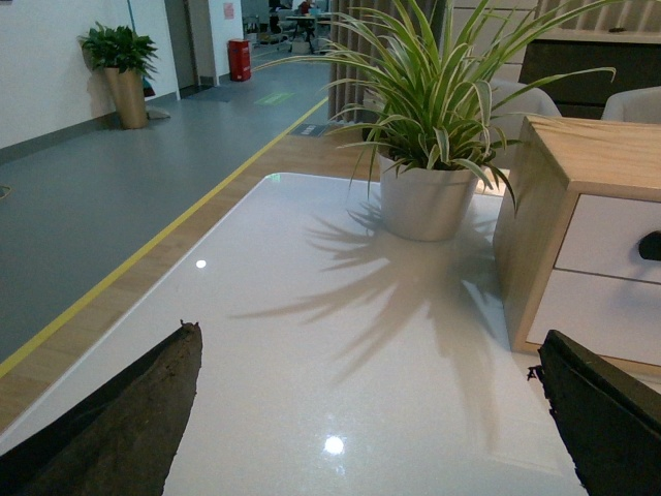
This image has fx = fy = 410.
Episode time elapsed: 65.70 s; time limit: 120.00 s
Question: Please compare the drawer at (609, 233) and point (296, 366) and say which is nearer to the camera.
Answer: The drawer at (609, 233).

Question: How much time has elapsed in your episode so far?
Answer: 65.70 s

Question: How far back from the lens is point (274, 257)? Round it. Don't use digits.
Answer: Sixty-four centimetres.

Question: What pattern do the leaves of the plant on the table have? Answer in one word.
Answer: Striped

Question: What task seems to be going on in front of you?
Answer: Unclear; your gripper is open over an empty tabletop

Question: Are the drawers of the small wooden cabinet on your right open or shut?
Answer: Shut

